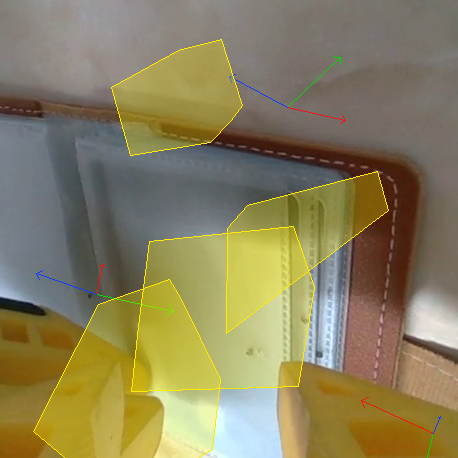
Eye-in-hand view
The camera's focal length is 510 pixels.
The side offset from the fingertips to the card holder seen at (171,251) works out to 0.007m to the left.
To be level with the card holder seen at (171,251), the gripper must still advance 0.040m.
